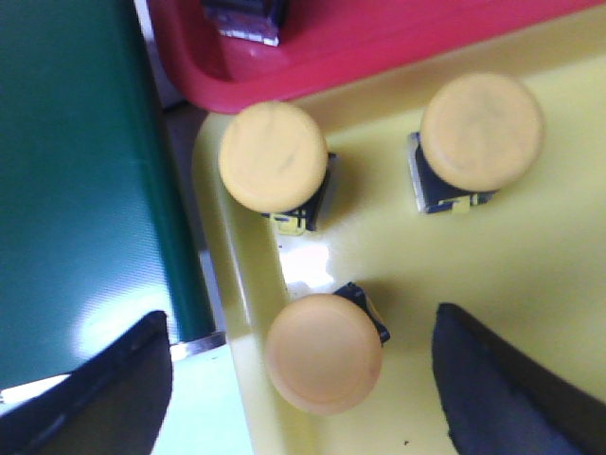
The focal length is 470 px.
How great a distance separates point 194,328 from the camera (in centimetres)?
16.6

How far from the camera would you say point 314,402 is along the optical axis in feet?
0.49

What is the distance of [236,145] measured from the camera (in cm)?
16.0

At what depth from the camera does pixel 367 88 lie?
20.8 centimetres

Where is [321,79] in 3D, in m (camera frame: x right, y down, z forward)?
(0.009, -0.060, 0.204)

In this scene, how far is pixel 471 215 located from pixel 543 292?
0.05 metres

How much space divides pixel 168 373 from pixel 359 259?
131 mm

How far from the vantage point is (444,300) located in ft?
0.71

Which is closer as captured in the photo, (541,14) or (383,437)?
(541,14)

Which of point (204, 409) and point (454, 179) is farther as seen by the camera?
point (204, 409)

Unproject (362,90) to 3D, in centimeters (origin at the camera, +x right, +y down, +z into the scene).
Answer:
(2.8, -5.6, 20.8)

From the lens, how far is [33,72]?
18.0cm

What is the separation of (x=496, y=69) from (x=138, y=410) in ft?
0.66

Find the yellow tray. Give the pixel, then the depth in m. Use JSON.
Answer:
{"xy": [502, 275], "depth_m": 0.214}

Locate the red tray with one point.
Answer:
[379,39]

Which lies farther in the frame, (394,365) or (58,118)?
(394,365)

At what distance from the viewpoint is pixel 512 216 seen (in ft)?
0.71

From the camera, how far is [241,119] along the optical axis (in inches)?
6.35

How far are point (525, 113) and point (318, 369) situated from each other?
0.10m
